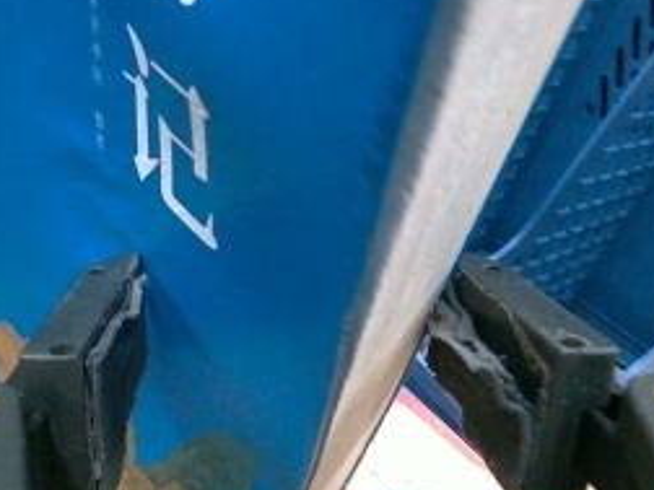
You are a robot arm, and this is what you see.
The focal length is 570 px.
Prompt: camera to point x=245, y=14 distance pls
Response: 70 mm

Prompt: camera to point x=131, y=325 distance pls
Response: 80 mm

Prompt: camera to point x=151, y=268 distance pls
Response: 87 mm

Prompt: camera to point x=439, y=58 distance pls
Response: 51 mm

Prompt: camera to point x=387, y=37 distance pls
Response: 55 mm

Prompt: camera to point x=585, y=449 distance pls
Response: 75 mm

